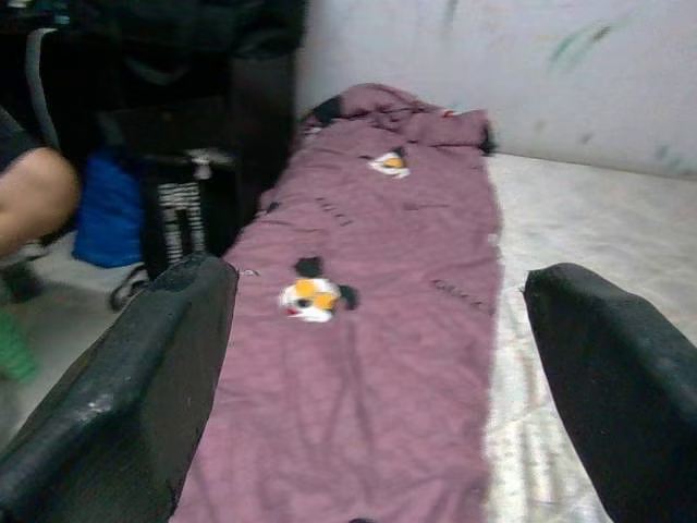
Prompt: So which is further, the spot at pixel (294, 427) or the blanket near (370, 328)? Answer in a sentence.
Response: Measured from the camera, the farther of the spot at pixel (294, 427) and the blanket near (370, 328) is the blanket near (370, 328).

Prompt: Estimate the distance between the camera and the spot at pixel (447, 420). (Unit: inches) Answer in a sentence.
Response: The distance from the camera to the spot at pixel (447, 420) is 18.6 inches.

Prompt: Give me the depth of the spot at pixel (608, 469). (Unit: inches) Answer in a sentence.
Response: Seen from the camera, the spot at pixel (608, 469) lies at a depth of 2.9 inches.

